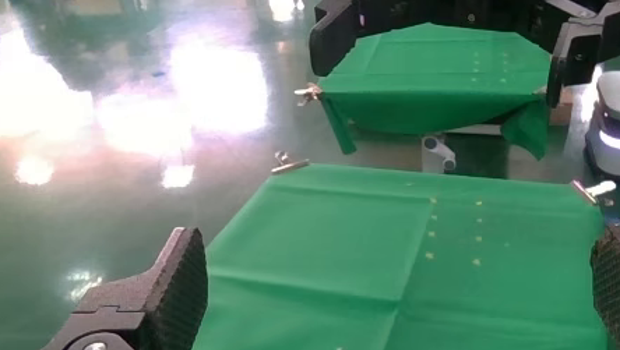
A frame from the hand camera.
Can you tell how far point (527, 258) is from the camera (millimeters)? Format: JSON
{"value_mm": 903}
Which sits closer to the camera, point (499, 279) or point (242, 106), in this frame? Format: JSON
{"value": "point (499, 279)"}
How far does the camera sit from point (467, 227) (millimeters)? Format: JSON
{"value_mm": 977}
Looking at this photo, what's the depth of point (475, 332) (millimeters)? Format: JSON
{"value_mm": 774}
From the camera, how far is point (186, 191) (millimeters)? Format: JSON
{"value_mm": 2200}
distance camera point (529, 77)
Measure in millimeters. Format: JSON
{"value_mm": 1600}
